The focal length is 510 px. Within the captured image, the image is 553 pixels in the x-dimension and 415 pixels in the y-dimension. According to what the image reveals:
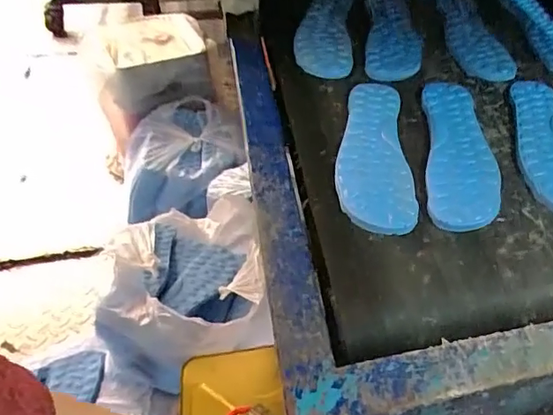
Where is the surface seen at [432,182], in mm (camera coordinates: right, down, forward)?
(163, -27, 515)

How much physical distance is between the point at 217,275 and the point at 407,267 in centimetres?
53.3

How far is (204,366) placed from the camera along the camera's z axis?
83.3cm

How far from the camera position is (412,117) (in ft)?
2.004

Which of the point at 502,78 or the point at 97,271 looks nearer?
the point at 502,78

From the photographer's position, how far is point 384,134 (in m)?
0.580

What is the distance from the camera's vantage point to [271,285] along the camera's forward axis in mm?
450

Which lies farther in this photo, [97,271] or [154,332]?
[97,271]

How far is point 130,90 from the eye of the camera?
1421mm

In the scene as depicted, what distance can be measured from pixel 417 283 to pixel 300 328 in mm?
111

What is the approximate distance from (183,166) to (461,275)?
94.3cm

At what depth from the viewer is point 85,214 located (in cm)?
165.8

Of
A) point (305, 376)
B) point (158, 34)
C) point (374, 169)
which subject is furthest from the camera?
point (158, 34)

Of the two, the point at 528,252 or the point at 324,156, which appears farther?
the point at 324,156

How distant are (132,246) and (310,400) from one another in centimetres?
61.8

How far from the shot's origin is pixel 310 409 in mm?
366

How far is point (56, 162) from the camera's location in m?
1.674

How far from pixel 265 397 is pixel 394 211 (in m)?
0.421

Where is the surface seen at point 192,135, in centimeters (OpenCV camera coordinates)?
(-20.5, -18.4, 140.7)

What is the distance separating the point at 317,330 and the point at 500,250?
0.195 meters

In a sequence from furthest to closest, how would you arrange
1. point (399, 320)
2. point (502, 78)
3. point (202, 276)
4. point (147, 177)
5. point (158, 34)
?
point (158, 34) → point (147, 177) → point (202, 276) → point (502, 78) → point (399, 320)

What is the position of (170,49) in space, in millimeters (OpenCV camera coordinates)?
(-264, -414, 1448)

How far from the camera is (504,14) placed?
795 millimetres
